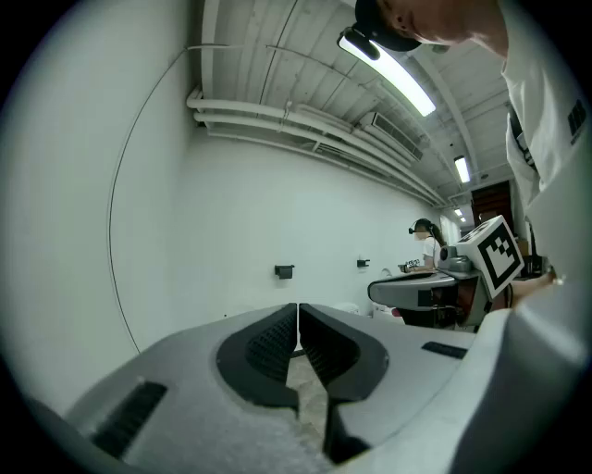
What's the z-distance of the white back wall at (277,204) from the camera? 4.9 feet
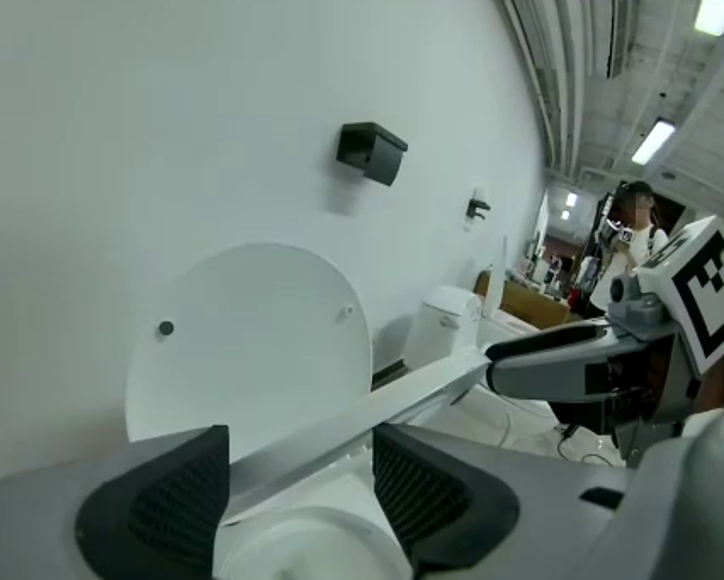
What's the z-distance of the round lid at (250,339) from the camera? 0.9 feet
